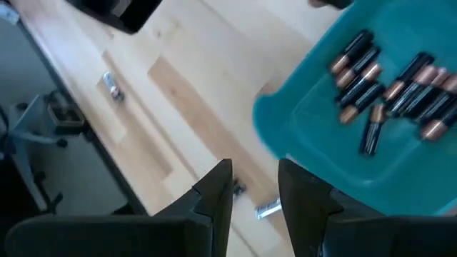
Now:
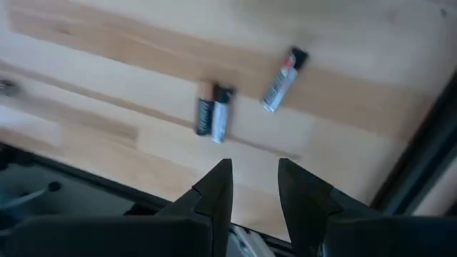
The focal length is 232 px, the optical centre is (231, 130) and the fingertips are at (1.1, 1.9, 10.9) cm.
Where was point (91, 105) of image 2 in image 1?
[155, 136]
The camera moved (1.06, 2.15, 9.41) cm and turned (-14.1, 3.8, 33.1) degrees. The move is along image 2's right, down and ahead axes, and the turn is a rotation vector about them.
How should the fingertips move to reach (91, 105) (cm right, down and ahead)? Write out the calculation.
Match in image 1: (155, 136)
Lens distortion: small
With the camera's turn undone = (155, 136) rotated by (14.1, -3.8, -33.1) degrees = (138, 127)
Shift in x = 138 - 91 = 47 px
Pixels from centre = 138 - 231 = -93 px
Depth = (focal length × move right - pixels from centre × move ahead) / shift = (232 × 1.06 - (-93) × 9.41) / 47 = (245.92 - (-875.13)) / 47 = 1121.05 / 47 = 23.9 cm
Right of the camera = (x - centre x) × depth / focal length = (91 - 231) × 23.9 / 232 = -14.4 cm
Down from the camera = (y - centre y) × depth / focal length = (105 - 130) × 23.9 / 232 = -2.6 cm
From the fingertips = (right, down, depth) - fingertips = (-14.4, -2.6, 23.9) - (1.1, 1.9, 10.9) = (-15.5, -4.5, 13.0) cm
Between the fingers? no
